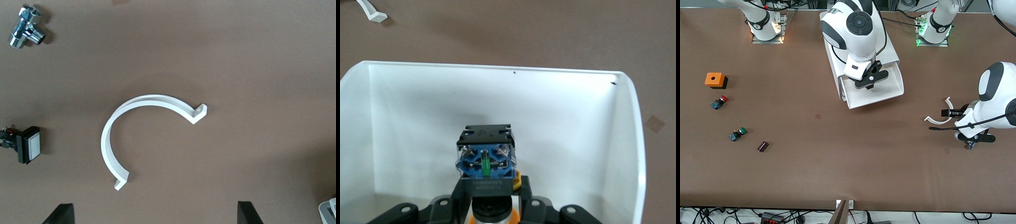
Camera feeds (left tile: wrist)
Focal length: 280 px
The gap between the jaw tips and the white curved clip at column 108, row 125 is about 26 cm.
